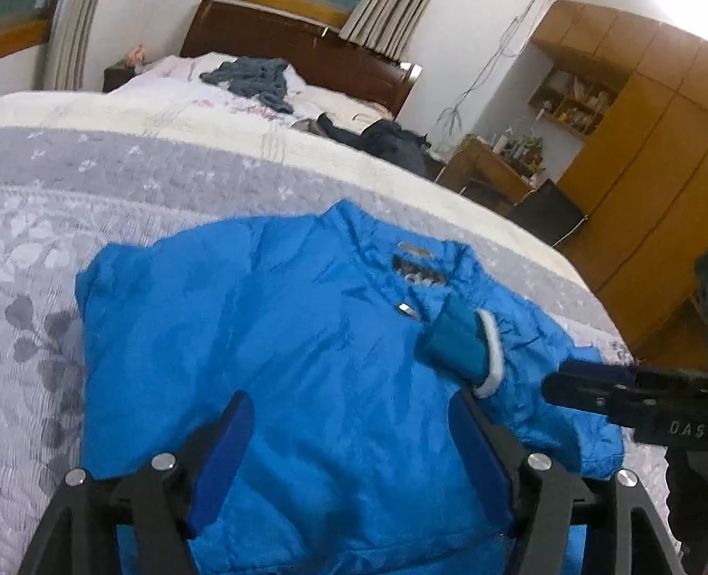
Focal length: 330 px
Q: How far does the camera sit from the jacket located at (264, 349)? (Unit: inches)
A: Its depth is about 6.2 inches.
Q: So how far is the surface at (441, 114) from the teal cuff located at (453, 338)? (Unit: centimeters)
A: It comes to 293.0 centimeters.
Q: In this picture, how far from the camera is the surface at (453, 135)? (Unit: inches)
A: It's about 107.0 inches away.
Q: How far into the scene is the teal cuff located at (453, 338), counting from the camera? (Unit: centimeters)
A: The camera is 20.9 centimeters from the teal cuff located at (453, 338).
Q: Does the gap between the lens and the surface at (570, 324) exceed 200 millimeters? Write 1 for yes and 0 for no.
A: 1
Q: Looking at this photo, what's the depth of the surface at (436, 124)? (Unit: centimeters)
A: About 263.7 centimeters.
